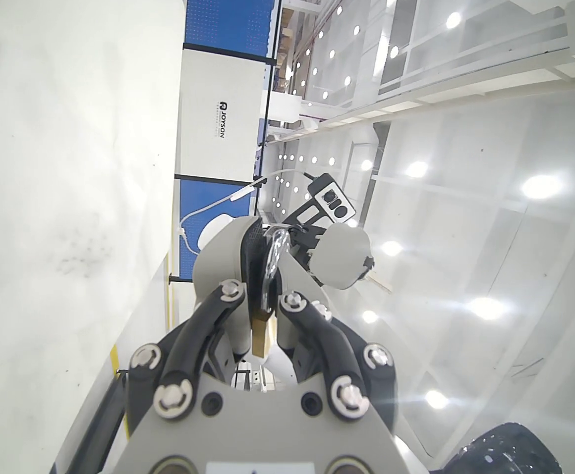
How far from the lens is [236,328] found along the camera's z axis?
8.9cm

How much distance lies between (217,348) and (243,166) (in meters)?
3.112

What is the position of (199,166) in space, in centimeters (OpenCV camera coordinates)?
(-111.1, -88.8, 290.3)

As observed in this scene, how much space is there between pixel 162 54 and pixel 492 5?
18.148 feet

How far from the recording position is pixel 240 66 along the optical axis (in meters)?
2.592

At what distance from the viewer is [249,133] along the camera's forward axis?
2868mm

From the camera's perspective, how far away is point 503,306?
3.949 metres

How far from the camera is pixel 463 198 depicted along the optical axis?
4.275 metres

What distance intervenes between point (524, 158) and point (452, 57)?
2.006m

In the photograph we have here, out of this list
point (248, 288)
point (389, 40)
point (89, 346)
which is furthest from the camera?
point (389, 40)

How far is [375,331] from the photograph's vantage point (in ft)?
17.900

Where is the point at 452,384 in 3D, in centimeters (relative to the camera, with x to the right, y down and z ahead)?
(305.5, 272.1, 435.8)

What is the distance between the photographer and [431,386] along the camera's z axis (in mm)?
4648

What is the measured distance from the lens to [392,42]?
4921mm

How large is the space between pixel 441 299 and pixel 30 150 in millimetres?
5401

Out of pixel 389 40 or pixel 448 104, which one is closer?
pixel 448 104

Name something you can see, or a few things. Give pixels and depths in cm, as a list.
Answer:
- shackle (274,257): 11.1 cm

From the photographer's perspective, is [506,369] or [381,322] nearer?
[506,369]
